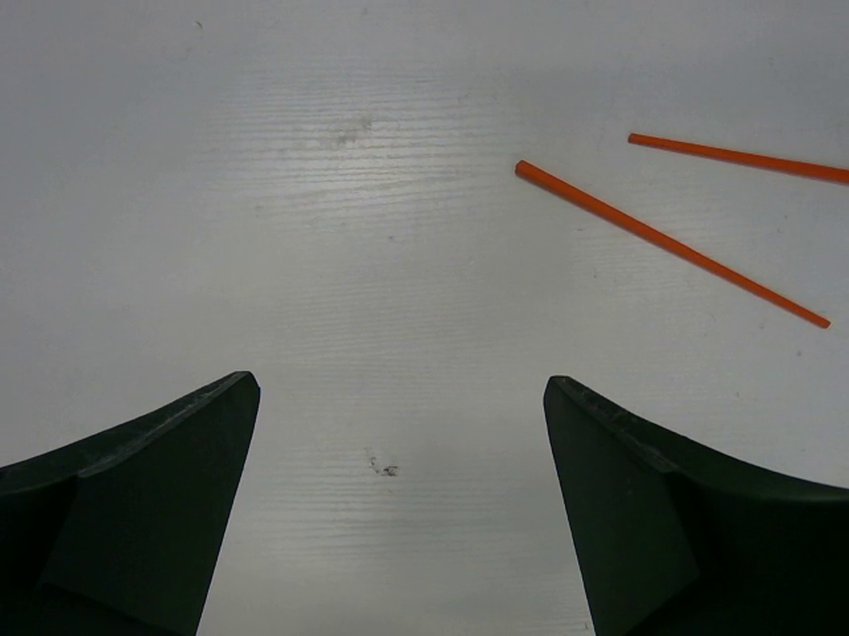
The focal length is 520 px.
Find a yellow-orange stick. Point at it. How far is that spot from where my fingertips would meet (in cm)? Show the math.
Where the fingertips would meet: at (399, 385), depth ≈ 14.9 cm
Yellow-orange stick: at (525, 171), depth ≈ 27.6 cm
Forward = object depth − fingertip depth = 27.6 − 14.9 = 12.7 cm
Right of the fingertips ≈ 6.3 cm
Down from the fingertips ≈ -10.0 cm
Straight-line distance = √(forward² + right² + down²) = √(12.7² + 6.3² + (-10.0)²) = 17.3 cm
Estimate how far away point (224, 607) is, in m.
0.299
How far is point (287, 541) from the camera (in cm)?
29.5
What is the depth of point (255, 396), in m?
0.151
